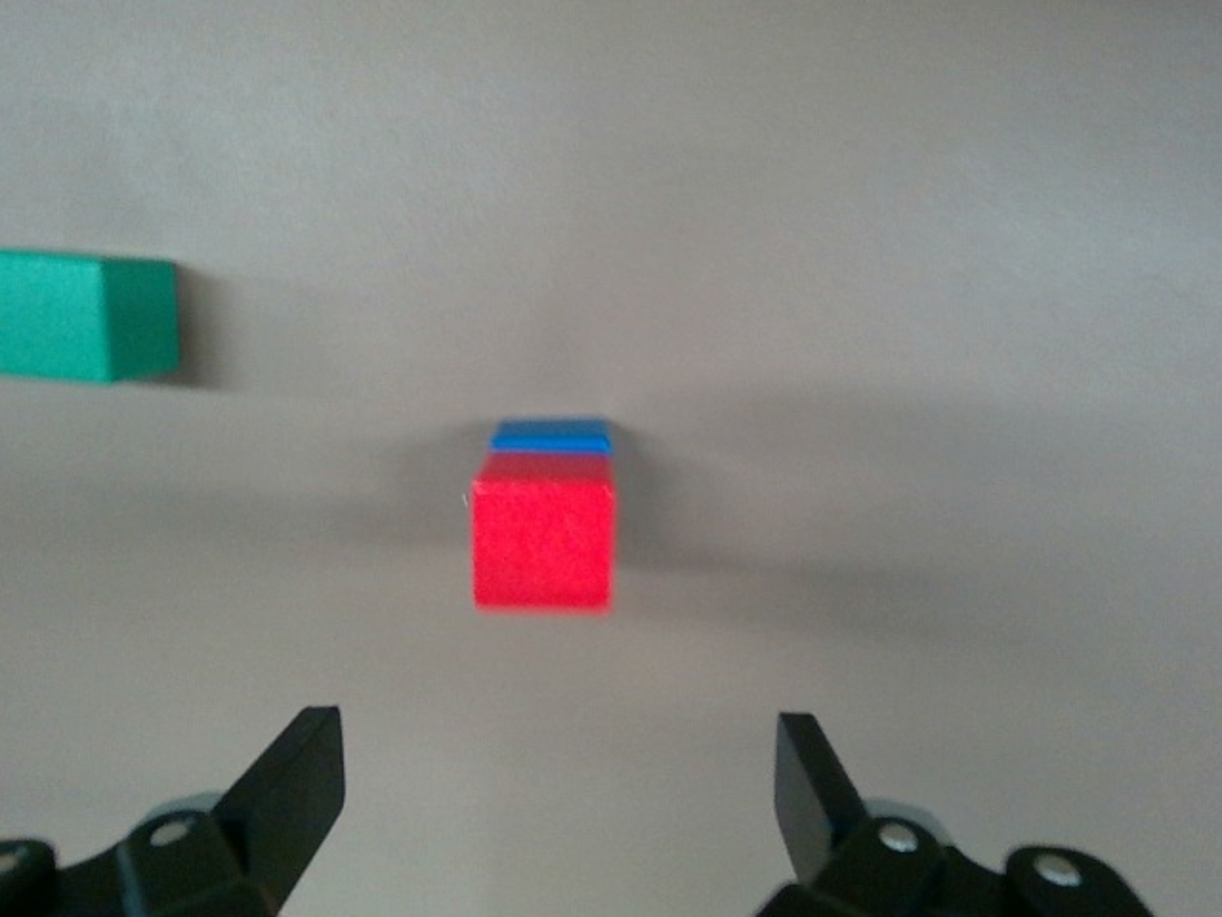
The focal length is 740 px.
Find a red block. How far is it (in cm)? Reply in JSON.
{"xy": [541, 505], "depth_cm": 25.7}
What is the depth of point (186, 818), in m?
0.11
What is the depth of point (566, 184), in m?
0.32
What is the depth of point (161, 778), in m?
0.39
